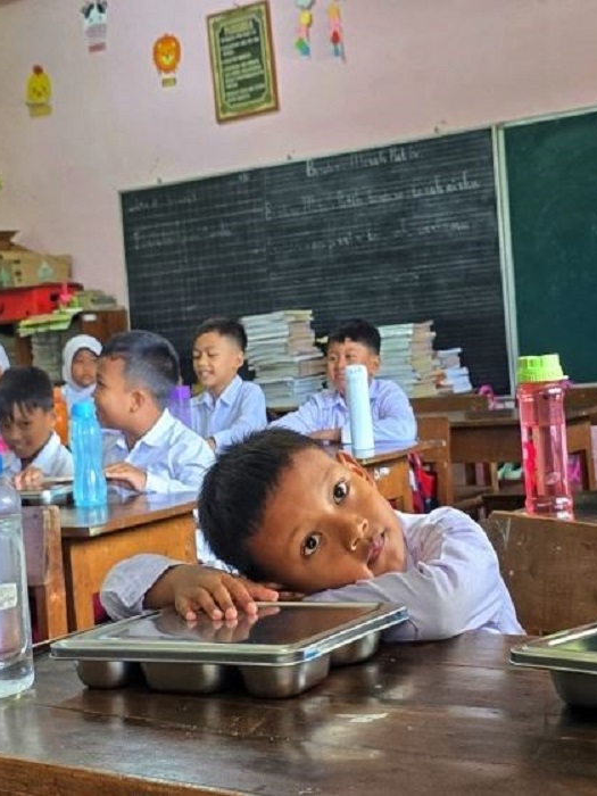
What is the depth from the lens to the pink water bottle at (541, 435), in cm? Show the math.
Opposite edges: (541, 355), (547, 516)
Actual size across the line of sight ≈ 29.9 cm
Size in the image = √((547 − 541)² + (516 − 355)²) = 161 px
Focal length ≈ 1270 px
Distance = focal length × actual size / size in the image = 1270 × 29.9 / 161 = 235.9 cm
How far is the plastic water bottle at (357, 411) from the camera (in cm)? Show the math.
Opposite edges: (356, 363), (362, 459)
Actual size across the line of sight ≈ 30.5 cm
Size in the image = √((362 − 356)² + (459 − 363)²) = 96 px
Distance = focal length × actual size / size in the image = 1270 × 30.5 / 96 = 403.5 cm
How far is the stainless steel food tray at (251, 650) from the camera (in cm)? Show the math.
Opposite edges: (50, 650), (357, 650)
Actual size across the line of sight ≈ 27.2 cm
Size in the image = 357 − 50 = 307 px
Distance = focal length × actual size / size in the image = 1270 × 27.2 / 307 = 112.5 cm
